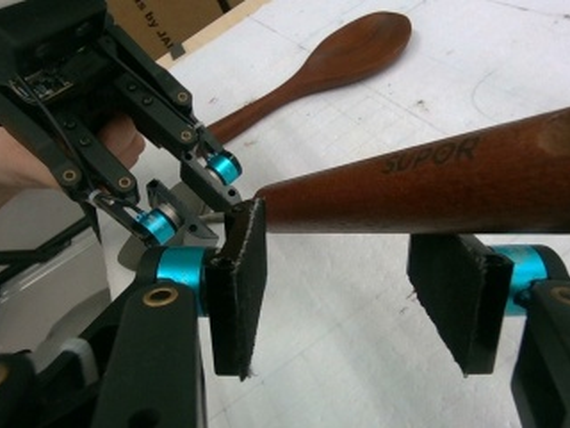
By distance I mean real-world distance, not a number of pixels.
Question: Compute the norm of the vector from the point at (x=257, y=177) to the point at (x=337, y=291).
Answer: approx. 12.0cm

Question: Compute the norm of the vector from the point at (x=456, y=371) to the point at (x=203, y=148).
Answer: approx. 16.1cm

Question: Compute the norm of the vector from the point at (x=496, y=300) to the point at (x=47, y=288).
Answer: approx. 164.7cm

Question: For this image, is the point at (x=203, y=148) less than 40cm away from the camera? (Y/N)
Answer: Y

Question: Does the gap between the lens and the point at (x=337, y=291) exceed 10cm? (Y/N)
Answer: Y

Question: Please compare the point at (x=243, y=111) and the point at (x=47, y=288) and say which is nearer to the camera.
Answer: the point at (x=243, y=111)

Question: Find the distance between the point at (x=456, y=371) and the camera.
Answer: approx. 16.4cm

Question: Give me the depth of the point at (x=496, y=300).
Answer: approx. 7.0cm

